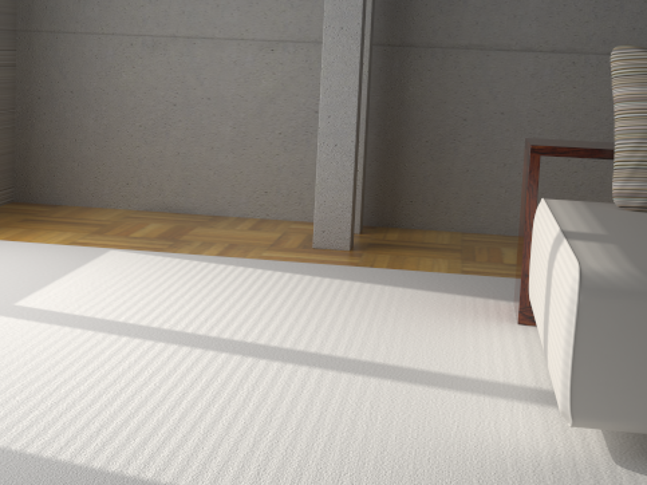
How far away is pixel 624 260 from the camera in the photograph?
3.28m

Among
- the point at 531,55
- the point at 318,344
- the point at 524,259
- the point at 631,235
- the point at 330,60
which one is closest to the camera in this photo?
the point at 631,235

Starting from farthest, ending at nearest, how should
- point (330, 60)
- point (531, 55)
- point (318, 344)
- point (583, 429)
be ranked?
point (531, 55), point (330, 60), point (318, 344), point (583, 429)

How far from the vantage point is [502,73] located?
22.9 feet

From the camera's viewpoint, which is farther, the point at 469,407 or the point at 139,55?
the point at 139,55

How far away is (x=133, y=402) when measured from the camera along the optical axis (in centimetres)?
348

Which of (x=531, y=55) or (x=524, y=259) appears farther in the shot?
(x=531, y=55)

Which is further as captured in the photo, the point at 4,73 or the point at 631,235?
the point at 4,73

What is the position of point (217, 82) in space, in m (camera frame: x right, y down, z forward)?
(-0.65, -0.98, 7.19)

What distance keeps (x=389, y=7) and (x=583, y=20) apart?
112 centimetres

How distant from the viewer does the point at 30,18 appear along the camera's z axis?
23.8ft

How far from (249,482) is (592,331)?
0.98 meters

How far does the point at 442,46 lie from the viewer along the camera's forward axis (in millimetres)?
6999

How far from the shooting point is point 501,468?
10.3ft

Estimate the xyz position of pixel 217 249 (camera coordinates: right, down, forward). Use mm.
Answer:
(-549, 37, 6112)

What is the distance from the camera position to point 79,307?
4.64 m

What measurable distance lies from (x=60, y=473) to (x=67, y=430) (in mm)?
322

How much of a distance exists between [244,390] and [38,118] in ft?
13.7

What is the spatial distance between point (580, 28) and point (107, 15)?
283 centimetres

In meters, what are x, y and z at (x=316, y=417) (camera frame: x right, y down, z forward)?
(-0.02, 0.50, 3.45)

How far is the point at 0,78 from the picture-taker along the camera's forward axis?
23.3ft

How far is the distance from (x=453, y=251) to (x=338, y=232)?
0.66 m

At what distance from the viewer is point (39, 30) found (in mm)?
7267
